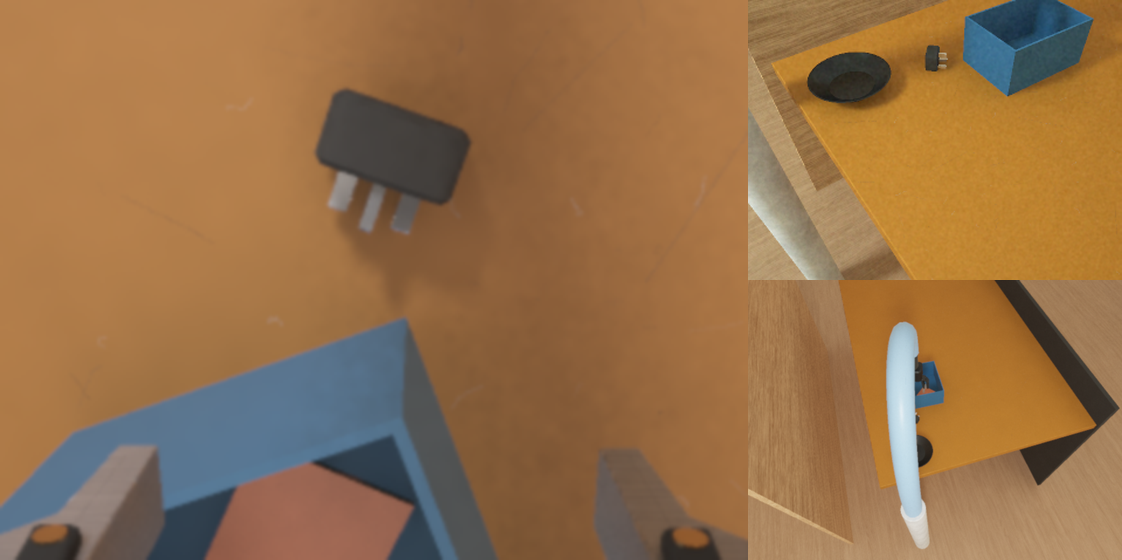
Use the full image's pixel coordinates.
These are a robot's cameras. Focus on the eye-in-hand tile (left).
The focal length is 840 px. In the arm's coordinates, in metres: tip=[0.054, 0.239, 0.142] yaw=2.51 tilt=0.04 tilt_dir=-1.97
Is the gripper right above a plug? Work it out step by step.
Plug: pixel (389, 154)
Going straight down, the gripper lands at: (396, 285)
Error right in the picture ≈ -0.001 m
Error up in the picture ≈ 0.049 m
Picture right, in the arm's axes = (cos(yaw), sin(yaw)) = (cos(2.51), sin(2.51)) = (-0.807, 0.590)
Picture up, in the arm's axes = (-sin(yaw), cos(yaw)) = (-0.590, -0.807)
Move = error right · picture right + error up · picture up = -0.001 · (-0.807, 0.590) + 0.049 · (-0.590, -0.807) = (-0.028, -0.040) m
New position = tip + move = (0.054, 0.239) + (-0.028, -0.040) = (0.026, 0.199) m
Length of the move = √((-0.028)² + (-0.040)²) = 0.049 m
Lined up (within 0.02 m)? 0.049 ≥ 0.02, so no
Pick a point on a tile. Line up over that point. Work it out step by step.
Tile: pixel (306, 542)
Going straight down, the gripper lands at: (396, 285)
Error right in the picture ≈ -0.033 m
Error up in the picture ≈ -0.097 m
Picture right, in the arm's axes = (cos(yaw), sin(yaw)) = (cos(2.51), sin(2.51)) = (-0.807, 0.590)
Picture up, in the arm's axes = (-sin(yaw), cos(yaw)) = (-0.590, -0.807)
Move = error right · picture right + error up · picture up = -0.033 · (-0.807, 0.590) + (-0.097) · (-0.590, -0.807) = (0.084, 0.059) m
New position = tip + move = (0.054, 0.239) + (0.084, 0.059) = (0.138, 0.298) m
Length of the move = √(0.084² + 0.059²) = 0.103 m
Already lined up (within 0.02 m)? 0.103 ≥ 0.02, so no
